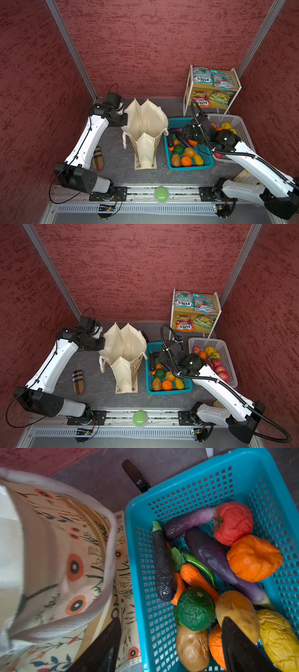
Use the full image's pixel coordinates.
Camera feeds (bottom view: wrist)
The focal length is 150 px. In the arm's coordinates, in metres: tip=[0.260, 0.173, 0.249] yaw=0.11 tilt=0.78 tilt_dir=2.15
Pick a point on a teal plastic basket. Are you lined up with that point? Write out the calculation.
Teal plastic basket: pixel (298, 588)
Going straight down, the gripper lands at: (210, 595)
Gap right in the picture: about 0.121 m
Gap up in the picture: about 0.013 m
Picture right, in the arm's axes = (cos(yaw), sin(yaw)) = (cos(0.11), sin(0.11)) = (0.994, 0.110)
Picture up, in the arm's axes = (-sin(yaw), cos(yaw)) = (-0.110, 0.994)
Move = gap right * picture right + gap up * picture up = 0.121 * (0.994, 0.110) + 0.013 * (-0.110, 0.994) = (0.119, 0.026) m
Target = tip + move = (0.260, 0.173) + (0.119, 0.026) = (0.379, 0.199) m
Distance to move = sqrt(0.119^2 + 0.026^2) = 0.122 m
Lined up (within 0.02 m)? 0.122 >= 0.02, so no
